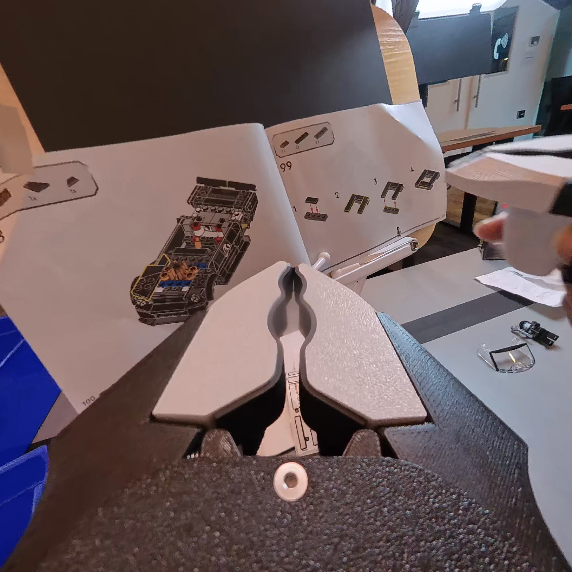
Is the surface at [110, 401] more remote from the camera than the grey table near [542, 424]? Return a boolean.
False
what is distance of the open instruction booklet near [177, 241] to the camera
181 mm.
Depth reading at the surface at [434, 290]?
481 mm.
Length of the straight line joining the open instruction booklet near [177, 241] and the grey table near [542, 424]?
360 mm.
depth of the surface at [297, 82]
227 mm.
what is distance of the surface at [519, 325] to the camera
366 mm.
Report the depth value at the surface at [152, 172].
169 mm.
